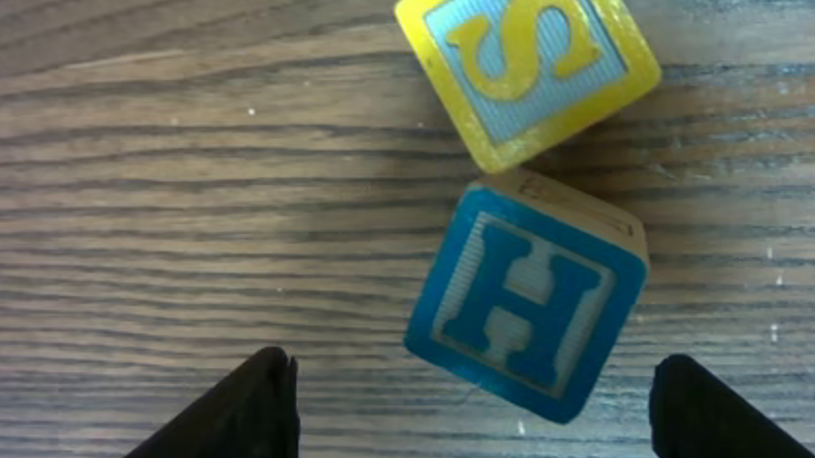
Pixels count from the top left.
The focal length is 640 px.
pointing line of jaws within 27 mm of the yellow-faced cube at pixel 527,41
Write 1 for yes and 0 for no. 0
